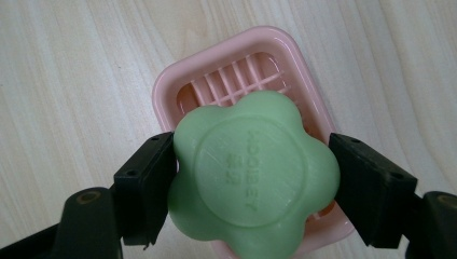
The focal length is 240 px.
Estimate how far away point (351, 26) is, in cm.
15.0
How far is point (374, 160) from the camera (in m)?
0.07
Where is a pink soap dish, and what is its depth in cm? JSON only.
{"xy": [254, 62], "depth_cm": 14.4}
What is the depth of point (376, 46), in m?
0.15
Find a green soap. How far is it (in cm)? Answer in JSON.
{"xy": [258, 179], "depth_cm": 7.2}
